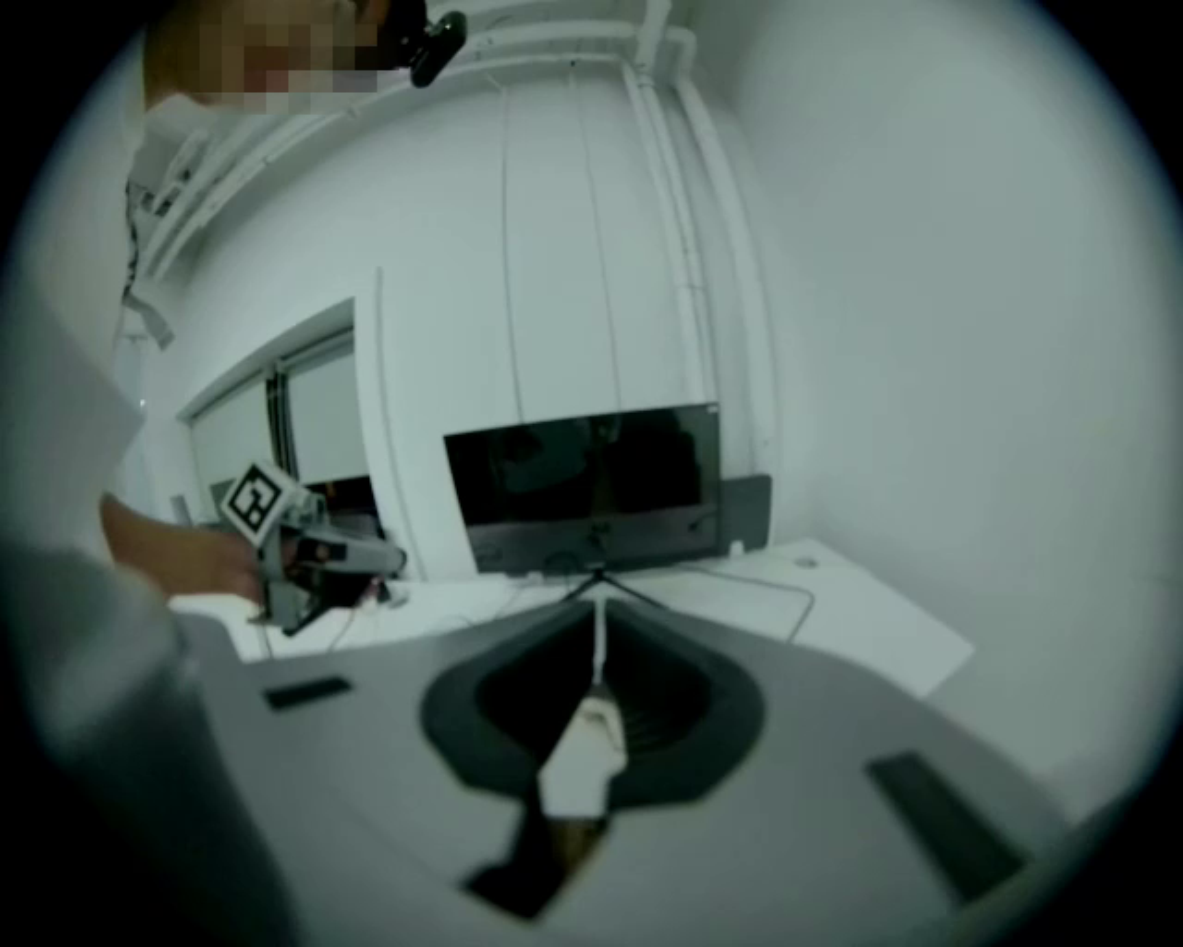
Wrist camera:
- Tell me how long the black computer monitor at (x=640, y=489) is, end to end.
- 0.607 metres
